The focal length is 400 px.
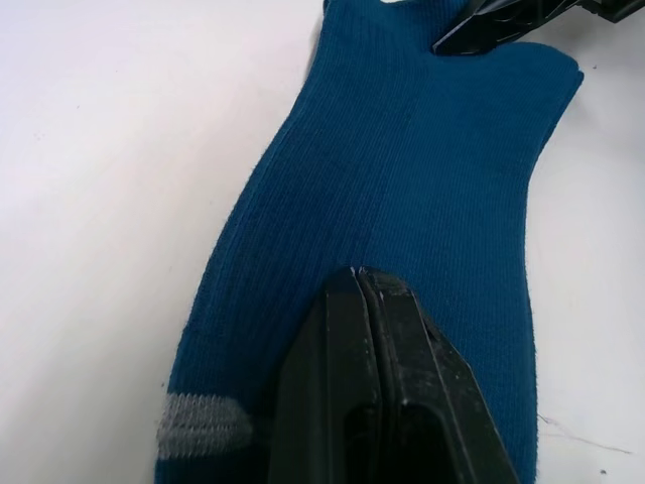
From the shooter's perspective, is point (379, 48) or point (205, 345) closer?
point (205, 345)

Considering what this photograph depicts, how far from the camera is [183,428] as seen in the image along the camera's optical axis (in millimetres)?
70

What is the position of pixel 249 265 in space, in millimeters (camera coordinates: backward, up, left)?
(-87, -5, 16)

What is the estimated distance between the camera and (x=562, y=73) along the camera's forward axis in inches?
6.08

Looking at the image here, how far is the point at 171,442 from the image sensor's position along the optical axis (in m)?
0.070

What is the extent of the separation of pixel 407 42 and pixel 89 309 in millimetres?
134

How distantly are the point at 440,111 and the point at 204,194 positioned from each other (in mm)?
83

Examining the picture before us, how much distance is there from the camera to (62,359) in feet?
0.290

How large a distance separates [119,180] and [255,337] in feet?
0.219

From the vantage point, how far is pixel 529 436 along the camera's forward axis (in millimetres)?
87

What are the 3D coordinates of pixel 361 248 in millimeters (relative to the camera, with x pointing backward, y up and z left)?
(-100, -2, -10)

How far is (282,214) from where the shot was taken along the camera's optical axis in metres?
0.095

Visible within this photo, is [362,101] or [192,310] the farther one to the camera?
[362,101]

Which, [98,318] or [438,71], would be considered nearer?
[98,318]

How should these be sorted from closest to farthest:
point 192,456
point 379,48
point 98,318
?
point 192,456 → point 98,318 → point 379,48

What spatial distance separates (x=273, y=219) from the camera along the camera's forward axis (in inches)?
3.66

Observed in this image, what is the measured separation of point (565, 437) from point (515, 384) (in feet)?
0.082

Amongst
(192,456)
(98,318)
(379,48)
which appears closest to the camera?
(192,456)

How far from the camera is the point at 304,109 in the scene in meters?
0.116

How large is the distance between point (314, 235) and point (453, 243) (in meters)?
0.040

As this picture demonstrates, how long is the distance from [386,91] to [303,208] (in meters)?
0.057

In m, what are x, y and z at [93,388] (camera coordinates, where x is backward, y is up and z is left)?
(-0.087, -0.032, 0.051)

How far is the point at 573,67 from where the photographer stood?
0.521 feet
